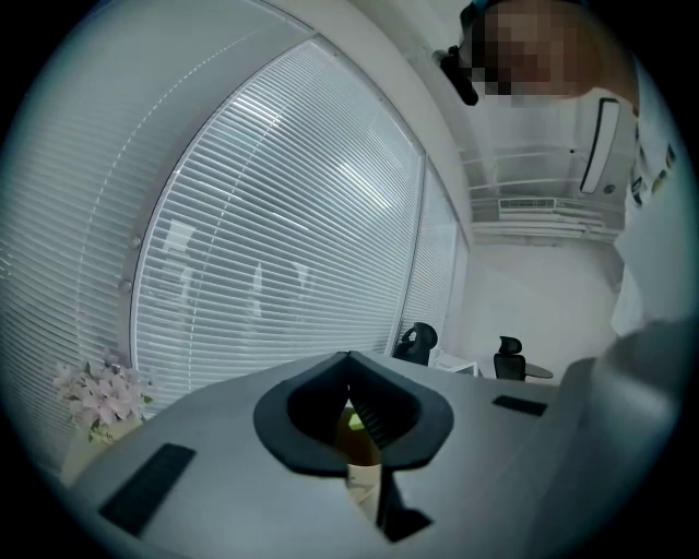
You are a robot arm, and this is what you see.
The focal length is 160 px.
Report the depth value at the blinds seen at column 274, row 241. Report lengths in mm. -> 447 mm
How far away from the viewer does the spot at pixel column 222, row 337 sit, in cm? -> 36 cm
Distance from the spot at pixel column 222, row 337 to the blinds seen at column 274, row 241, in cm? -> 31 cm
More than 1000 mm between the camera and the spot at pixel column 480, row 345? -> yes
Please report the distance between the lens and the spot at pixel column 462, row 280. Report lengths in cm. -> 221 cm
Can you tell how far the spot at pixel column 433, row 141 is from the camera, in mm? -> 1153 mm
